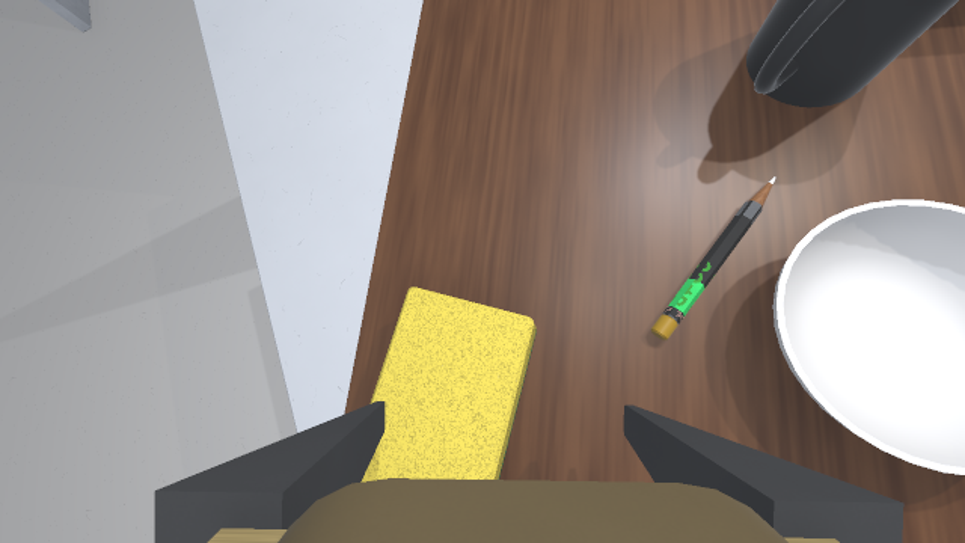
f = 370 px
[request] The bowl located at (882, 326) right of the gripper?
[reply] yes
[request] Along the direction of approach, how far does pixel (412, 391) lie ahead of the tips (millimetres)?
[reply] Estimated 35mm.
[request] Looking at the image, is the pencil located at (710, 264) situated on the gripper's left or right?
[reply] Right, no doubt.
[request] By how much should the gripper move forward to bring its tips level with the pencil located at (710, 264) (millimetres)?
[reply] Around 54mm forward.
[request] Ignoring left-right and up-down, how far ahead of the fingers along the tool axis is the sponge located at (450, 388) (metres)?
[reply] That'd be 0.03m.
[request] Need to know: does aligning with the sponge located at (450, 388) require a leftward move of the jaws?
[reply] yes
